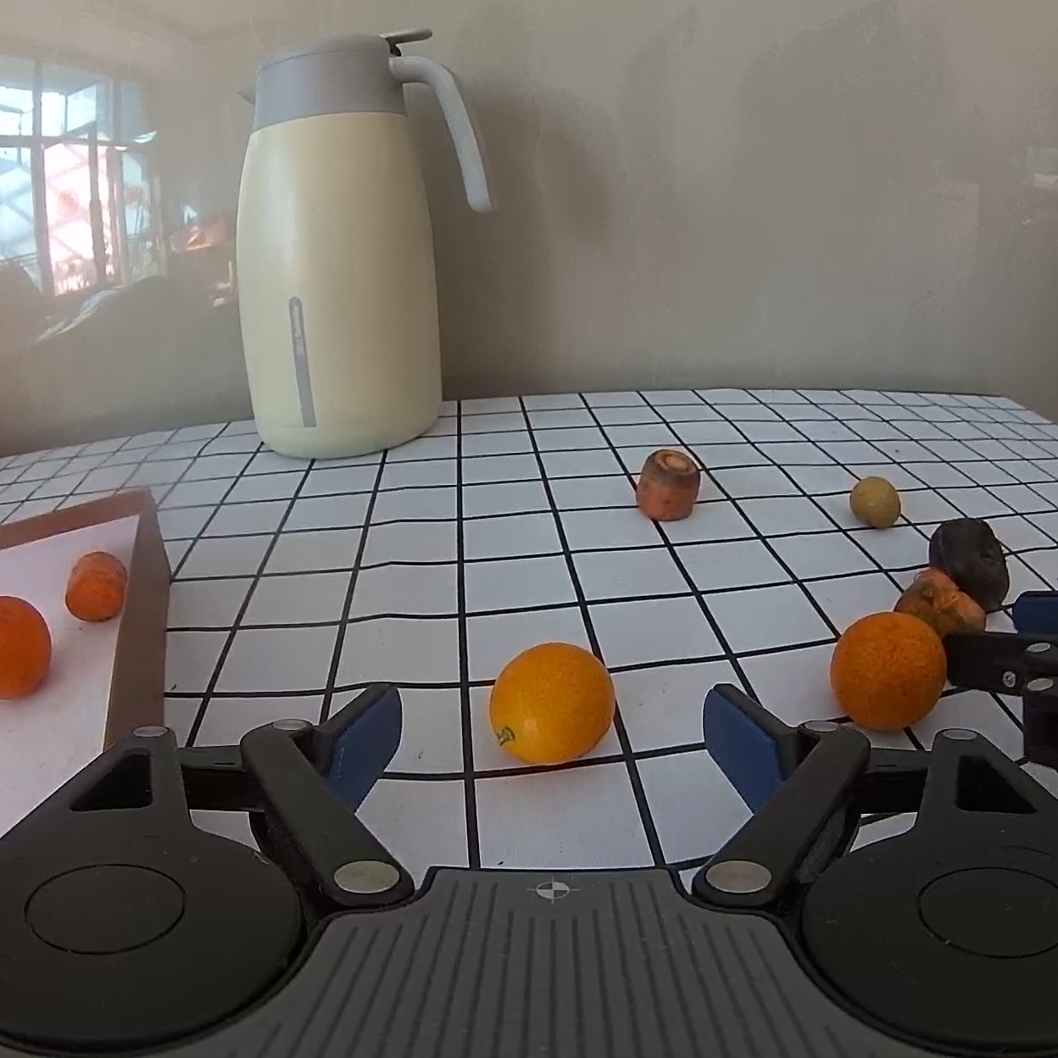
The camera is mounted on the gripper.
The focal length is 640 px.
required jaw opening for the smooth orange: 0.036 meters
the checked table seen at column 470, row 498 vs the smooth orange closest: the smooth orange
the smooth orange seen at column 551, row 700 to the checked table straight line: 0.183 meters
